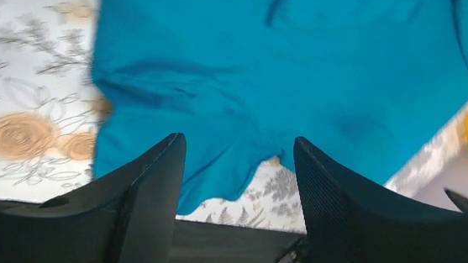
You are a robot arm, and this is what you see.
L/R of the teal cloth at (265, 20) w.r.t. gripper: Right
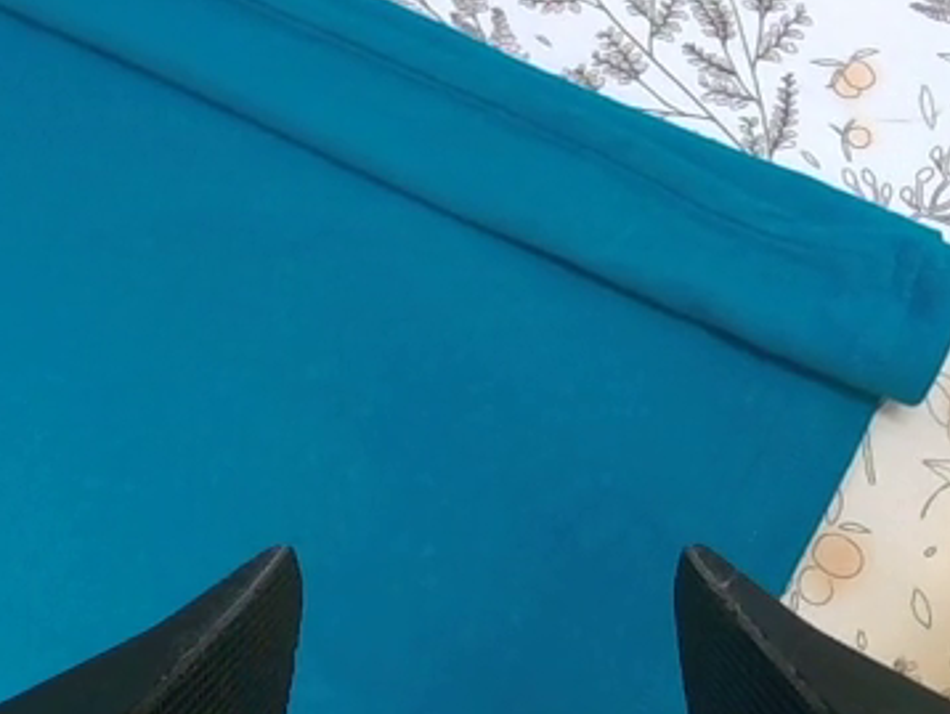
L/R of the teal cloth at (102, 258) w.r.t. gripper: Left
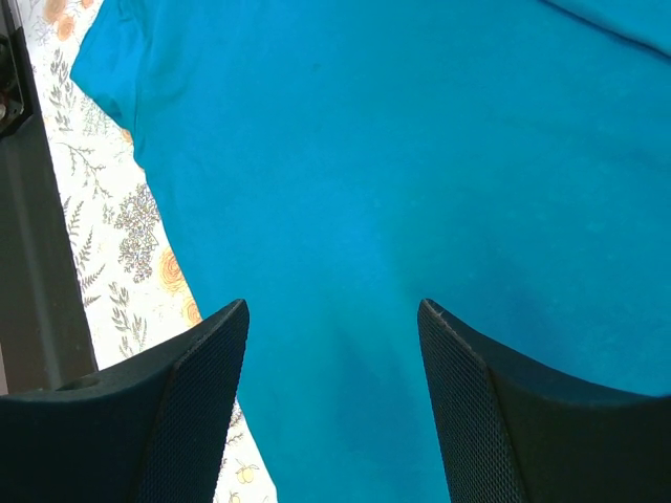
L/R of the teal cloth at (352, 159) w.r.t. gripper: Right
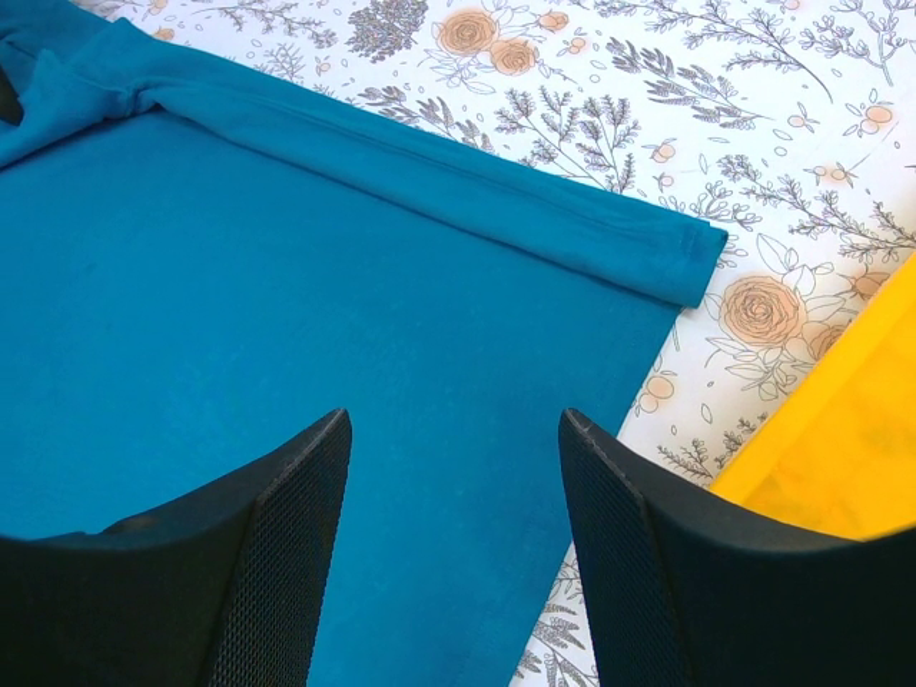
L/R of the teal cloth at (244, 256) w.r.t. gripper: Left
